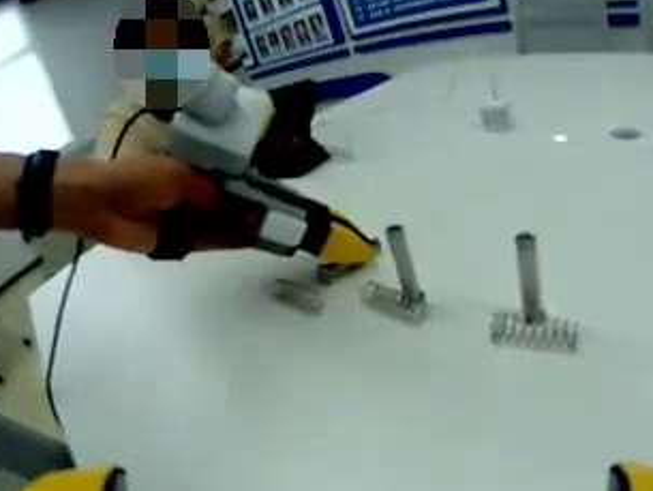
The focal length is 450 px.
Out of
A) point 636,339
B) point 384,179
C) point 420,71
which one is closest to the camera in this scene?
point 636,339

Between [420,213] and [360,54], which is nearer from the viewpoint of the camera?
[420,213]

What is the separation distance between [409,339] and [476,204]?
0.578 ft

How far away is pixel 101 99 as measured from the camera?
12.947 feet

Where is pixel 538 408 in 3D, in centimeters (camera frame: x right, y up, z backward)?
(10.3, -8.0, -19.3)

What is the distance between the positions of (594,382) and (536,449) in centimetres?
5.0

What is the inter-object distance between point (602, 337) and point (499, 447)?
9.0cm

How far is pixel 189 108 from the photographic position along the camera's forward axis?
28.8 centimetres

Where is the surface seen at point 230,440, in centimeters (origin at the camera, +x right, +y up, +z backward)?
(-5.9, -11.5, -24.6)

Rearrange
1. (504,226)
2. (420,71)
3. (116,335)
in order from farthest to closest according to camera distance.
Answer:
(420,71)
(116,335)
(504,226)

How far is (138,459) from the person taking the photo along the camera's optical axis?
0.251 meters

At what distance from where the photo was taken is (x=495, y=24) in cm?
207.9

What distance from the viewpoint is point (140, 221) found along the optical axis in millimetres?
302

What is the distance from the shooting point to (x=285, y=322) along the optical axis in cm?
33.5

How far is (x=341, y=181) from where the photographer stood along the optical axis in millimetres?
565

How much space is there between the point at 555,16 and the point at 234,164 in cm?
195.7

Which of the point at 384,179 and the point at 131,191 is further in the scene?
the point at 384,179

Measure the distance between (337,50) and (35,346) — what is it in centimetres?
281.2

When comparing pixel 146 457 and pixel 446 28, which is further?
pixel 446 28

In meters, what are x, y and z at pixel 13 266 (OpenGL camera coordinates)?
(-3.043, -0.175, -3.594)

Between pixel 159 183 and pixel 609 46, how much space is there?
192.5 centimetres

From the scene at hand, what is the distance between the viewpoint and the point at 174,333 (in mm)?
376

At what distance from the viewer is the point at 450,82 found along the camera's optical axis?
91.3 cm
